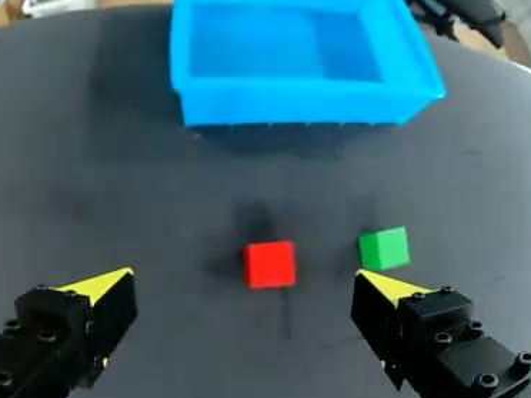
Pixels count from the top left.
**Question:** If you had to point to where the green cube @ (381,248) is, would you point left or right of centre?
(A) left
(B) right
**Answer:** (B) right

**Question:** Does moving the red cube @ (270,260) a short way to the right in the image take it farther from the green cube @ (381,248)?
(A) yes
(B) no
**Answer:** (B) no

